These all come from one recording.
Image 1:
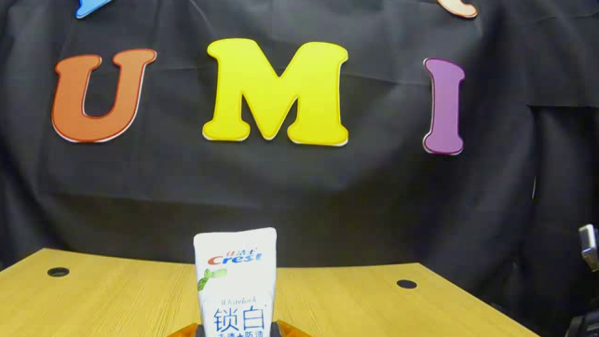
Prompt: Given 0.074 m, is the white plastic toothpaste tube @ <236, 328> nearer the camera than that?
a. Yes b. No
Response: b.

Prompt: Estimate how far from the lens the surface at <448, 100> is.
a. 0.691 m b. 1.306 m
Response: a.

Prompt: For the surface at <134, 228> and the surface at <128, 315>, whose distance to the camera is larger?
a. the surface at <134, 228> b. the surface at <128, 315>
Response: a.

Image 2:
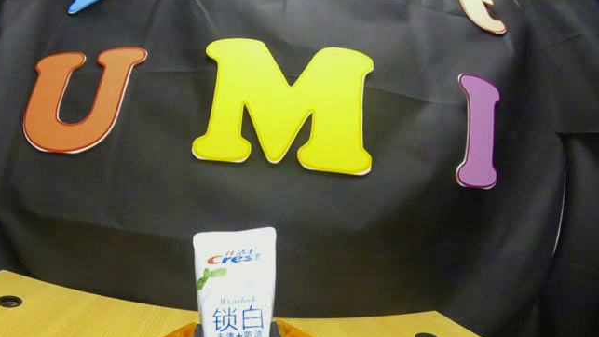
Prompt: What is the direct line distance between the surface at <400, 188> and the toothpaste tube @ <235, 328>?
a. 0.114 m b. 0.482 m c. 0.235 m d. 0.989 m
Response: b.

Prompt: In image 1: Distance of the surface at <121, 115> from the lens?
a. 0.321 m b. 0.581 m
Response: b.

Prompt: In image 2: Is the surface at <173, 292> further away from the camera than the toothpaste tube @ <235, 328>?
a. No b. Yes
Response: b.

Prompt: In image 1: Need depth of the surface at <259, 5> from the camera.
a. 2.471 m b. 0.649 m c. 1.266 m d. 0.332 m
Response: b.

